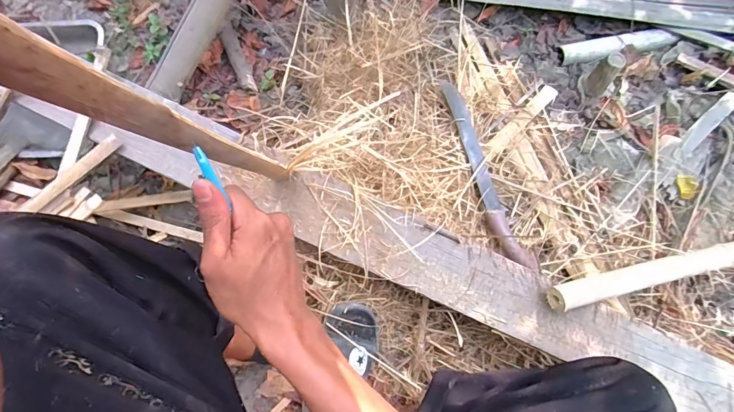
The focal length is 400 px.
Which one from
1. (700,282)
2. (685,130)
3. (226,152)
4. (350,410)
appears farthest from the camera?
(685,130)

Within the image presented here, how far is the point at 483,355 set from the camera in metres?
0.669

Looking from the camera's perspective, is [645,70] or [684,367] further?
[645,70]

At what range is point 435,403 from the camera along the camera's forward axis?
0.560 m

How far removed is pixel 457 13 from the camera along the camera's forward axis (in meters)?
0.885

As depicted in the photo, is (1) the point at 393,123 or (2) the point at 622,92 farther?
(2) the point at 622,92

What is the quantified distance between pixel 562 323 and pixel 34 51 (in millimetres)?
652

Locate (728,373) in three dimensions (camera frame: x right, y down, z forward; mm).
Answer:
(539, 250, 592)

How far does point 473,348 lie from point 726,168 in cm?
66.5

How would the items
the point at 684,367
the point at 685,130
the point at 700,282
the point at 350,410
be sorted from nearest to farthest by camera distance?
the point at 350,410, the point at 684,367, the point at 700,282, the point at 685,130

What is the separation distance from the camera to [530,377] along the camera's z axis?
19.29 inches

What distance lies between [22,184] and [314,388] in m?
0.869

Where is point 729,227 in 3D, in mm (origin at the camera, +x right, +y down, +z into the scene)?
(714, 43, 781)

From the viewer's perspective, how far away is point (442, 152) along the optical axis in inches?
30.23

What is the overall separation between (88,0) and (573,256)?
3.851 ft

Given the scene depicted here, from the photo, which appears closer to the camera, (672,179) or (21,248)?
(21,248)

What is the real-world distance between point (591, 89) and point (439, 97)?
340 millimetres

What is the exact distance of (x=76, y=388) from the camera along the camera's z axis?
12.16 inches

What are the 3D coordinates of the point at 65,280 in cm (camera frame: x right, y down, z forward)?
(-23.4, 5.8, 30.8)

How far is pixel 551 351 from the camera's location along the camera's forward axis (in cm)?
57.7

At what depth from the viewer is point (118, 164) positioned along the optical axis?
82.8cm

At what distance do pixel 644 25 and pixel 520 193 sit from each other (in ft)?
1.828

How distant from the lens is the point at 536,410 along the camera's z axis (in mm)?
440
